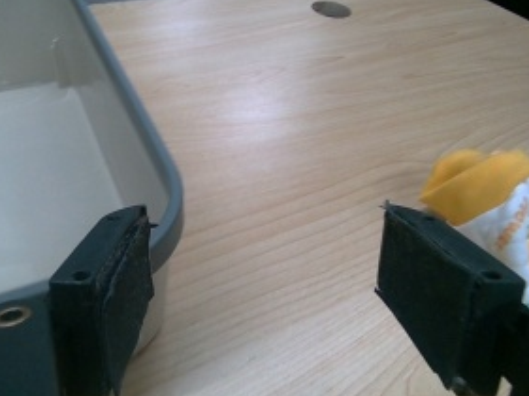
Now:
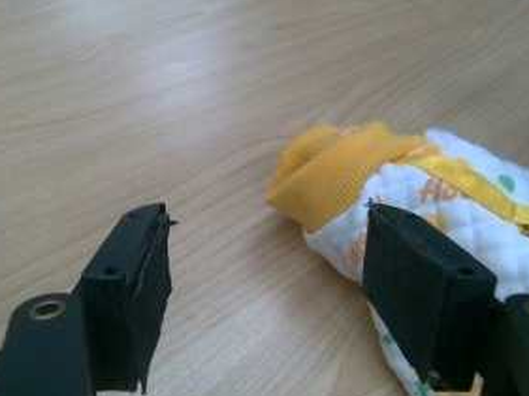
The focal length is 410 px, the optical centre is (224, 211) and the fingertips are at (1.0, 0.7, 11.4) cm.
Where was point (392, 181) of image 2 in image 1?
out of view
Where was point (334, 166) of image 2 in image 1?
[487, 175]
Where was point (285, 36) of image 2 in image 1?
[412, 84]
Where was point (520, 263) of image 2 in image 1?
out of view
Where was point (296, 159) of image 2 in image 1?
[450, 170]
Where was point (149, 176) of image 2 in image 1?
[310, 175]
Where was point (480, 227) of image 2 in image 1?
out of view
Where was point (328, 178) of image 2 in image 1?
[481, 183]
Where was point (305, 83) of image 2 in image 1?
[433, 122]
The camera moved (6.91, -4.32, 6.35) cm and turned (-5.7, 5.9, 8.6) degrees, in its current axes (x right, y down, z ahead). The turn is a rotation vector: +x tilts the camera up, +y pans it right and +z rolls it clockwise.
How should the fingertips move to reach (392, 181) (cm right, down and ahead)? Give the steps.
Same point in image 1: out of view, so can't triangulate
Depth by eye ~ 15.7 cm
Right of the camera = (x - centre x) * depth / focal length = (392 - 224) * 15.7 / 410 = 6.4 cm
Down from the camera = (y - centre y) * depth / focal length = (181 - 211) * 15.7 / 410 = -1.1 cm
Offset = (right, down, depth) - fingertips = (6.4, -1.1, 15.7) - (1.0, 0.7, 11.4) = (5.4, -1.8, 4.3) cm
Between the fingers? no
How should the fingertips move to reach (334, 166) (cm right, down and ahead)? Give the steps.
Same point in image 1: (487, 175)
Lens distortion: small
Without the rotation = (487, 175) rotated by (5.7, -5.9, -8.6) degrees = (424, 102)
Disparity in x = 424 - 334 = 90 px
Pixels from centre = 424 - 224 = 200 px
Depth = (focal length * move right - pixels from centre * move ahead) / disparity = (410 * 6.91 - 200 * 6.35) / 90 = (2833.1 - 1270) / 90 = 1563.1 / 90 = 17.4 cm
Right of the camera = (x - centre x) * depth / focal length = (334 - 224) * 17.4 / 410 = 4.7 cm
Down from the camera = (y - centre y) * depth / focal length = (166 - 211) * 17.4 / 410 = -1.9 cm
Offset = (right, down, depth) - fingertips = (4.7, -1.9, 17.4) - (1.0, 0.7, 11.4) = (3.7, -2.6, 6.0) cm
Between the fingers? no
